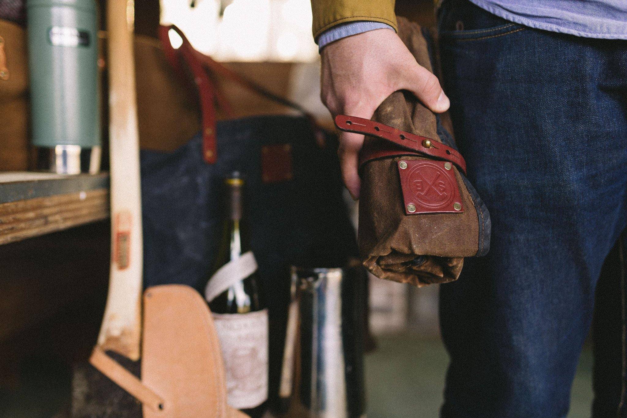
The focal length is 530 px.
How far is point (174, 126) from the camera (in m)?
0.993
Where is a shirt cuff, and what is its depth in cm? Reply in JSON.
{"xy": [348, 31], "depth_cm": 56.8}
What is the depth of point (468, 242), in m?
0.525
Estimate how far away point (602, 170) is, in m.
0.601
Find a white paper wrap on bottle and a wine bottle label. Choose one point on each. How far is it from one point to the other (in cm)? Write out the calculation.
White paper wrap on bottle: at (230, 275), depth ≈ 80.8 cm
Wine bottle label: at (244, 356), depth ≈ 76.5 cm
Offset across the image ≈ 11.5 cm
Depth offset = 80.8 − 76.5 = 4.3 cm
Total distance = √(offset across the image² + depth offset²) = √(11.5² + 4.3²) = 12.3 cm
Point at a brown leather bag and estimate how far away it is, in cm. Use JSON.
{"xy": [414, 189], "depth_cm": 52.9}
